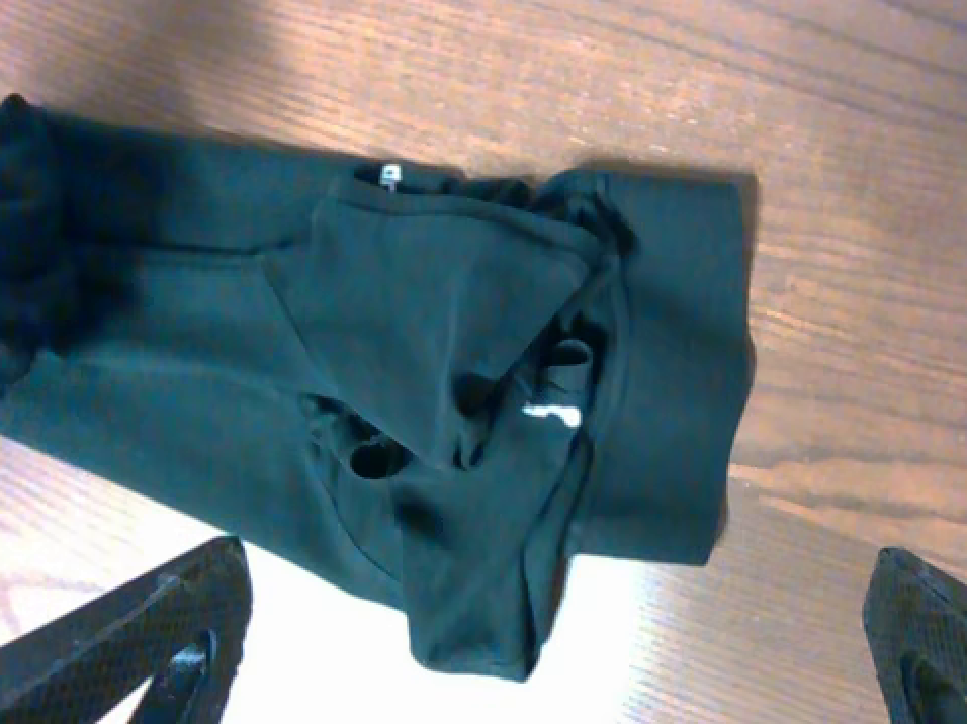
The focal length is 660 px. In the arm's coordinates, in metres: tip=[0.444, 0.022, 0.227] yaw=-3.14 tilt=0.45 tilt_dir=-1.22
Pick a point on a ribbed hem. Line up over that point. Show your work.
Ribbed hem: pixel (656, 484)
Going straight down, the gripper lands at: (635, 428)
Gap right in the picture ≈ 0.010 m
Gap up in the picture ≈ -0.027 m
Picture right, in the arm's axes = (cos(yaw), sin(yaw)) = (cos(-3.14), sin(-3.14)) = (-1.000, -0.002)
Picture up, in the arm's axes = (-sin(yaw), cos(yaw)) = (0.002, -1.000)
Move = gap right * picture right + gap up * picture up = 0.010 * (-1.000, -0.002) + (-0.027) * (0.002, -1.000) = (-0.010, 0.027) m
Goal = tip + move = (0.444, 0.022) + (-0.010, 0.027) = (0.434, 0.049) m
Length of the move = sqrt((-0.010)^2 + 0.027^2) = 0.029 m
Already lined up (within 0.02 m)? 0.029 >= 0.02, so no
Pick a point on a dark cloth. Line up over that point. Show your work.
Dark cloth: pixel (413, 373)
Going straight down, the gripper lands at: (635, 428)
Gap right in the picture ≈ -0.097 m
Gap up in the picture ≈ 0.026 m
Picture right, in the arm's axes = (cos(yaw), sin(yaw)) = (cos(-3.14), sin(-3.14)) = (-1.000, -0.002)
Picture up, in the arm's axes = (-sin(yaw), cos(yaw)) = (0.002, -1.000)
Move = gap right * picture right + gap up * picture up = -0.097 * (-1.000, -0.002) + 0.026 * (0.002, -1.000) = (0.097, -0.026) m
Goal = tip + move = (0.444, 0.022) + (0.097, -0.026) = (0.541, -0.004) m
Length of the move = sqrt(0.097^2 + (-0.026)^2) = 0.100 m
Already lined up (within 0.02 m)? 0.100 >= 0.02, so no
